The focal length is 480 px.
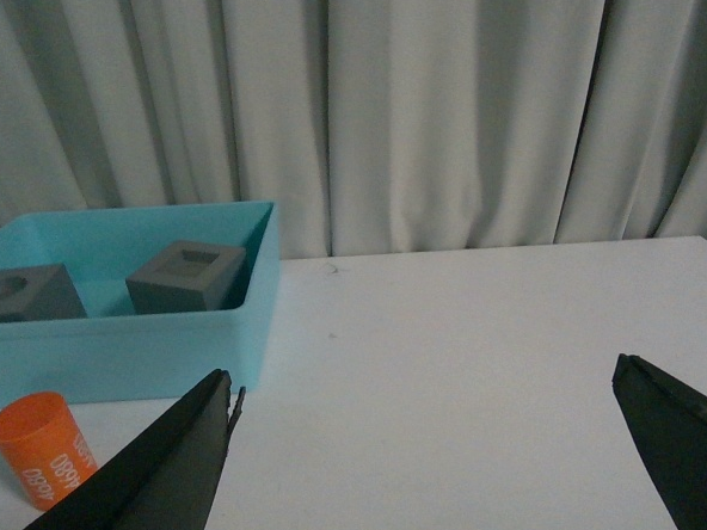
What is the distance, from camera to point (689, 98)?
59.0 centimetres

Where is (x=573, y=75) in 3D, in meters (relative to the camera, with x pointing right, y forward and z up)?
(0.254, 0.539, 0.218)

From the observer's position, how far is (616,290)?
59.3 cm

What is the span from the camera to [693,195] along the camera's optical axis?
0.651 metres

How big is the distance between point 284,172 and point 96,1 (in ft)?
0.865

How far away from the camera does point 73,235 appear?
618mm

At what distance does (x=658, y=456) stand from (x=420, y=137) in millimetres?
550

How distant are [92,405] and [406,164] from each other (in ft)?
1.456

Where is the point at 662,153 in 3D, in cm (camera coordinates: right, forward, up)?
(41.7, 62.8, 15.1)

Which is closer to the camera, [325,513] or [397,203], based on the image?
[325,513]

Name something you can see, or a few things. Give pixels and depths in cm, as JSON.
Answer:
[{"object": "orange cylinder", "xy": [41, 447], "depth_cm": 33.6}]

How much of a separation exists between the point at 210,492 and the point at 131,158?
57.8 centimetres

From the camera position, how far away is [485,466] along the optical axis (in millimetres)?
386

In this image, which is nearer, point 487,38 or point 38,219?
point 487,38

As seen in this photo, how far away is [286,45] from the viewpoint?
0.532m

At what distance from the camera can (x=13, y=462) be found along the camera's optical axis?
33.9 centimetres

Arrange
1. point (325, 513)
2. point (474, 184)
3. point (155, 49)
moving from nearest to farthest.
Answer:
1. point (325, 513)
2. point (155, 49)
3. point (474, 184)

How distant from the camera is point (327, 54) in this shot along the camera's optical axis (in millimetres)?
534
